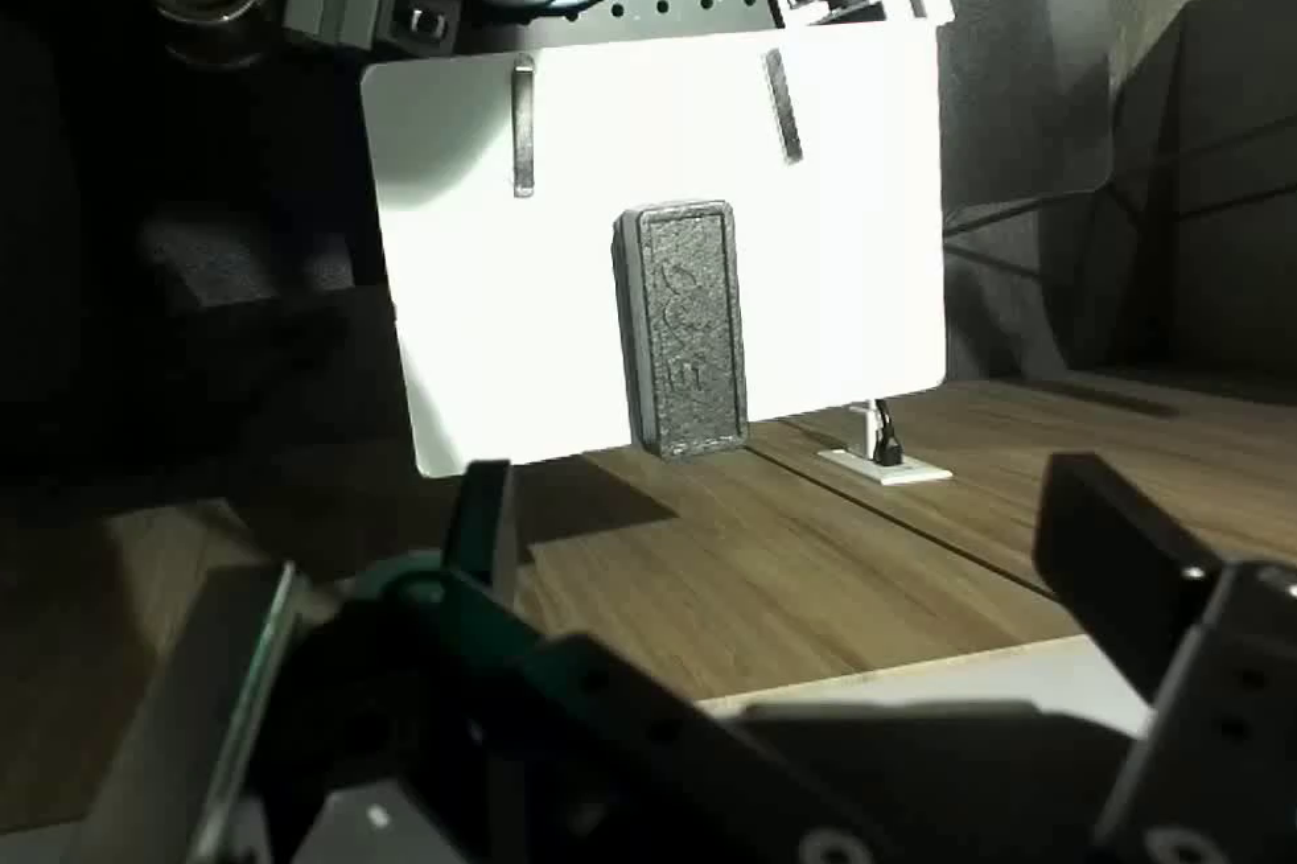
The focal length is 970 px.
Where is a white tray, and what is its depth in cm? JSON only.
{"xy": [489, 338], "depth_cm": 47.5}
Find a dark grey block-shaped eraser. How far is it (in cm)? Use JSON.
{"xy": [694, 324], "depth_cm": 48.7}
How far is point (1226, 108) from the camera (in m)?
1.612
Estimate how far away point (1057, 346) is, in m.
1.699
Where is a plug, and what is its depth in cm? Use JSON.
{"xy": [886, 465], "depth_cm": 108.6}
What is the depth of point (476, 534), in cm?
12.8
